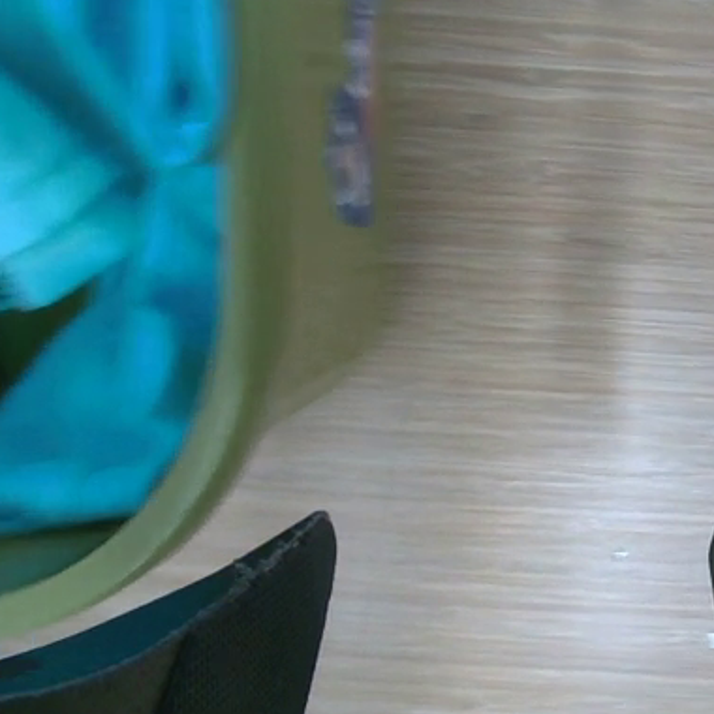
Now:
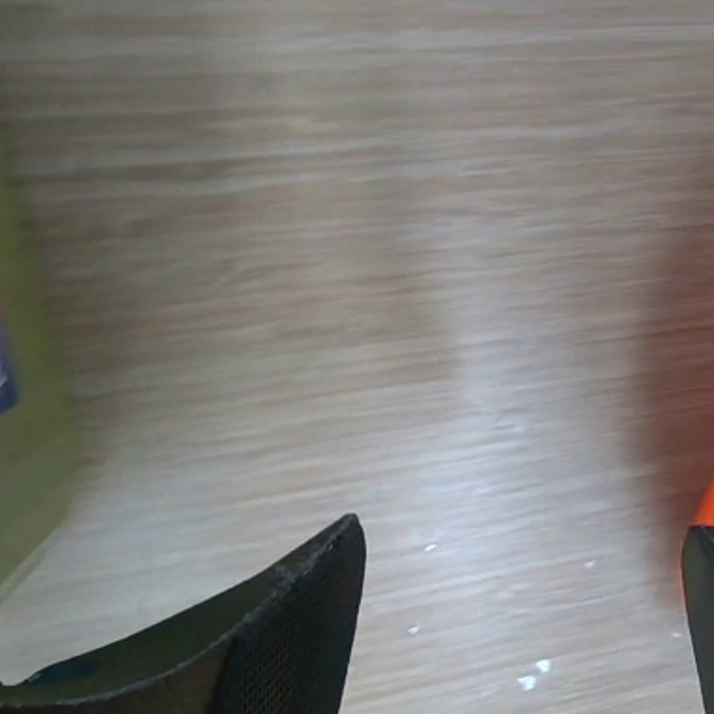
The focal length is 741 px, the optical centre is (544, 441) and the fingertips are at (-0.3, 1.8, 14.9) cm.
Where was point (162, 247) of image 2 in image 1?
[492, 141]
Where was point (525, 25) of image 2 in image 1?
out of view
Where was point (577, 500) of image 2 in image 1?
out of view
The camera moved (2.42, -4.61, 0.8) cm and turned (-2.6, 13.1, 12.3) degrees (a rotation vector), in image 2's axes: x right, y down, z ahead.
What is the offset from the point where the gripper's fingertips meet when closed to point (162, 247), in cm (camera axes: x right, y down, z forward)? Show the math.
In image 1: (492, 141)
Lens distortion: small
With the camera's turn undone = (492, 141) rotated by (2.6, -13.1, -12.3) degrees = (241, 122)
Disparity in y = 122 - 247 = -125 px
Pixels from centre = 122 - 441 = -319 px
Depth = (focal length · move down - pixels from centre · move ahead) / disparity = (741 · (-4.61) - (-319) · 0.8) / (-125) = (-3416.01 - (-255.2)) / (-125) = -3160.81 / (-125) = 25.3 cm
Right of the camera ≈ -13.2 cm
Down from the camera ≈ -6.7 cm
Offset = (right, down, depth) - fingertips = (-13.2, -6.7, 25.3) - (-0.3, 1.8, 14.9) = (-12.9, -8.5, 10.4) cm
Between the fingers? no
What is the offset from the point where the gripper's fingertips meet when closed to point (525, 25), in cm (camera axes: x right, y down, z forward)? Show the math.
In image 1: out of view, so can't triangulate
Depth by eye ≈ 27.1 cm
Right of the camera ≈ -0.7 cm
Down from the camera ≈ -15.4 cm
Offset = (right, down, depth) - fingertips = (-0.7, -15.4, 27.1) - (-0.3, 1.8, 14.9) = (-0.4, -17.2, 12.2) cm
Between the fingers? no
